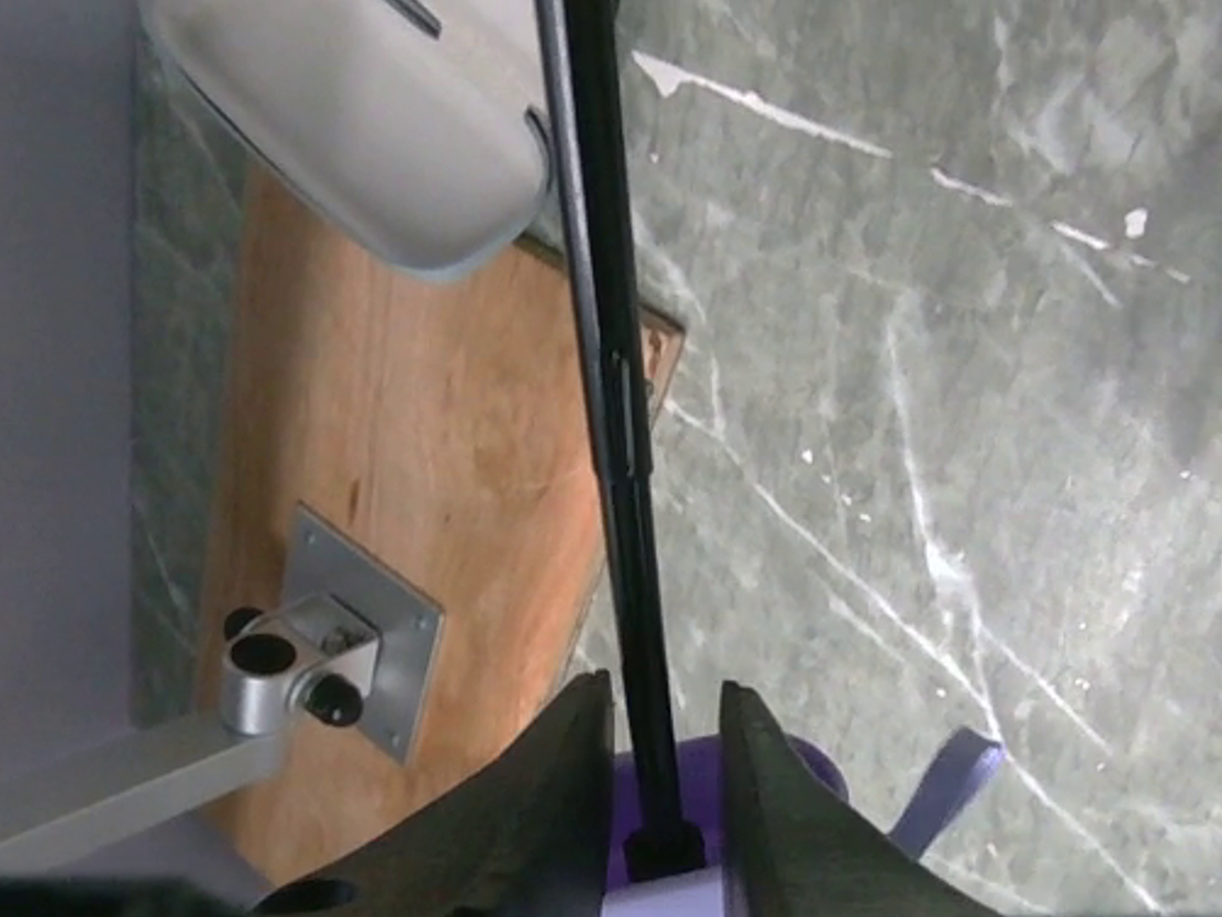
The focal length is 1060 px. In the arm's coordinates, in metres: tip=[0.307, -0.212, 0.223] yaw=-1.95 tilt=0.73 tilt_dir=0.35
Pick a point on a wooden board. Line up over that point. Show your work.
Wooden board: at (401, 420)
Spot straight below the gripper: (1057, 422)
Offset right in the picture ≈ -0.271 m
Offset up in the picture ≈ -0.030 m
Picture right, in the arm's axes = (cos(yaw), sin(yaw)) = (cos(-1.95), sin(-1.95)) = (-0.370, -0.929)
Picture up, in the arm's axes = (-sin(yaw), cos(yaw)) = (0.929, -0.370)
Move = offset right * picture right + offset up * picture up = -0.271 * (-0.370, -0.929) + (-0.030) * (0.929, -0.370) = (0.072, 0.263) m
New position = tip + move = (0.307, -0.212) + (0.072, 0.263) = (0.379, 0.051) m
Length of the move = sqrt(0.072^2 + 0.263^2) = 0.273 m
Already lined up (within 0.02 m)? 0.273 >= 0.02, so no
